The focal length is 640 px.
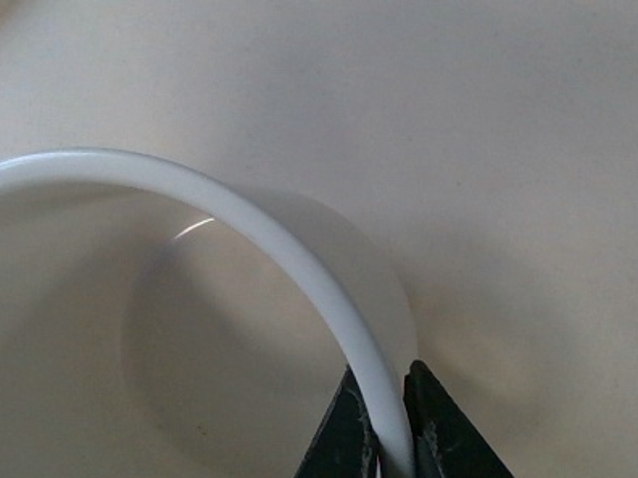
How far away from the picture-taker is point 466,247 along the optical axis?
0.613 ft

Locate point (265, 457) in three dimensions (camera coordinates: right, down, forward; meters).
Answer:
(-0.015, 0.062, 0.182)

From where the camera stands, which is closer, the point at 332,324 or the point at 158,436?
the point at 332,324

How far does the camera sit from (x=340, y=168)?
192 mm

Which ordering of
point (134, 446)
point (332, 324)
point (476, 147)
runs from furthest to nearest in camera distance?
point (476, 147)
point (134, 446)
point (332, 324)

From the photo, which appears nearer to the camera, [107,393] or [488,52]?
[107,393]

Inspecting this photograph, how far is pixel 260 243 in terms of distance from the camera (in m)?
0.082

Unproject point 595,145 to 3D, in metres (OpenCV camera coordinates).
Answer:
(0.081, -0.027, 0.185)

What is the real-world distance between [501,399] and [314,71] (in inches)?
4.40

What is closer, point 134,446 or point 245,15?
point 134,446

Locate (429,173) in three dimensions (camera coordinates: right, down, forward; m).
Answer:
(0.033, -0.020, 0.189)

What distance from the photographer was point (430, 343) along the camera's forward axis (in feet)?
0.611

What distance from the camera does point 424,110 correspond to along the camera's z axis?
0.624 ft

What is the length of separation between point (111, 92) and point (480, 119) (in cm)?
11.3

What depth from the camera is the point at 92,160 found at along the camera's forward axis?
84 millimetres

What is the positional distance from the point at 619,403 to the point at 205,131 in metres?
0.146

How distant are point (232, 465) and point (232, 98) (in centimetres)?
10.8

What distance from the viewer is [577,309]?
0.601 ft

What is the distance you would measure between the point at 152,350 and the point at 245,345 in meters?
0.027

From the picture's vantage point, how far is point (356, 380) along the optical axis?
83mm

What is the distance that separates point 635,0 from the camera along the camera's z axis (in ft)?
0.607

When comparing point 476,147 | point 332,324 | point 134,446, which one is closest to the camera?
point 332,324

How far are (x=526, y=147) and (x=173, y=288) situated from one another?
0.363 ft
